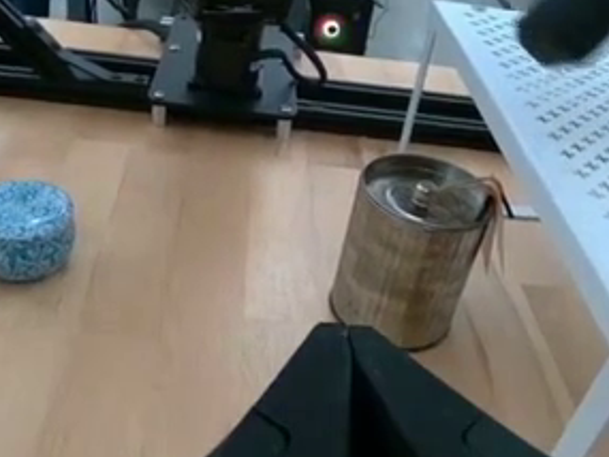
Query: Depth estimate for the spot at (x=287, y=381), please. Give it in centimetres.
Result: 8.3 cm
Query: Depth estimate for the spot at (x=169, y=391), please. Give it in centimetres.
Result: 35.3 cm
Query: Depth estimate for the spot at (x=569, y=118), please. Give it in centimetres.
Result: 32.5 cm
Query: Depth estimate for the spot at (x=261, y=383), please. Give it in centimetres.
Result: 36.8 cm
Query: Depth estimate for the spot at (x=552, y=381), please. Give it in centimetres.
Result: 40.2 cm
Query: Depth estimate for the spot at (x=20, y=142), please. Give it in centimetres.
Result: 52.8 cm
